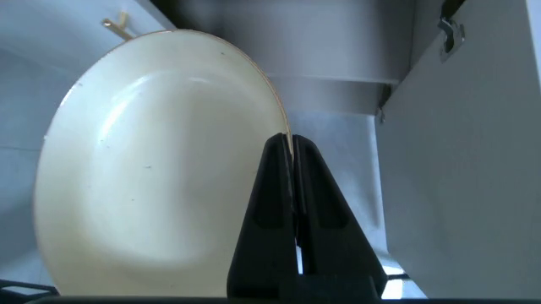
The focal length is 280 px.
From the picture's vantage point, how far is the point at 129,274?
0.152 m

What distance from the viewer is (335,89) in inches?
32.29

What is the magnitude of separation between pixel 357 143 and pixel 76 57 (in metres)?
0.791

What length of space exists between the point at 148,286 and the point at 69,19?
41.3 centimetres

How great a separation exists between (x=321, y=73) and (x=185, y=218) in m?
0.465

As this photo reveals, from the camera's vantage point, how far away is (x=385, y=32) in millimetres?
534

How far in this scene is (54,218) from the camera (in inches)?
5.87

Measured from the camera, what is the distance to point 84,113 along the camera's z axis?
159 millimetres

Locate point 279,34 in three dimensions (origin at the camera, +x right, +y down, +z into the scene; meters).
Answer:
(0.020, -0.248, 0.588)

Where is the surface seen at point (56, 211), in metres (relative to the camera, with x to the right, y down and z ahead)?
(-0.118, 0.034, 0.151)

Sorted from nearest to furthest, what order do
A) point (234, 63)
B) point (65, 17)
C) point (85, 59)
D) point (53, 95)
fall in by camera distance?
point (234, 63)
point (65, 17)
point (85, 59)
point (53, 95)

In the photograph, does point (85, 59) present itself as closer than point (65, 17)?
No

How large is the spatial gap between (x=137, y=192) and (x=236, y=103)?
82 millimetres

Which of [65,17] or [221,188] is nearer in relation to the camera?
[221,188]

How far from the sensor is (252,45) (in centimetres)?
59.7

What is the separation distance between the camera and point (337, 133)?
0.941m

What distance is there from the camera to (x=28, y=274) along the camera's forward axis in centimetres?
69.2

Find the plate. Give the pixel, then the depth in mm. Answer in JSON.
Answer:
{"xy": [161, 169], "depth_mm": 168}
